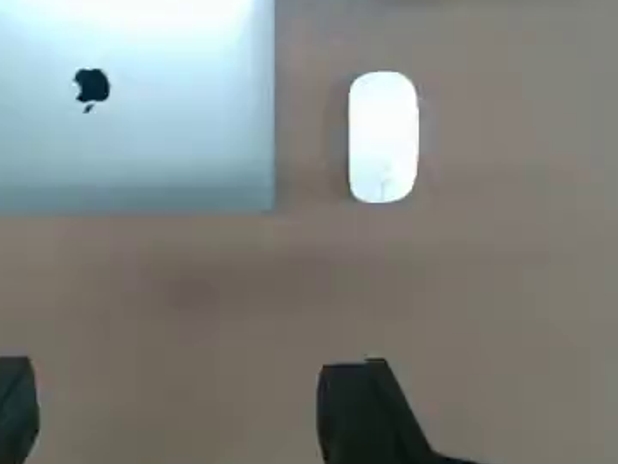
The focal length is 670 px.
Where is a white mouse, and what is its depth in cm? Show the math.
Position in the image: (381, 95)
Endpoints: (383, 73), (383, 201)
Size in the image = 201 - 73 = 128 px
True size ≈ 11.1 cm
Depth = focal length * true size / size in the image = 670 * 11.1 / 128 = 58.1 cm
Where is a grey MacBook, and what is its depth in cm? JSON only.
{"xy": [79, 86], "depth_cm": 55.7}
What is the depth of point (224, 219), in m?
0.585
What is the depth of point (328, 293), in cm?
59.8
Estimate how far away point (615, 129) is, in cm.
57.9
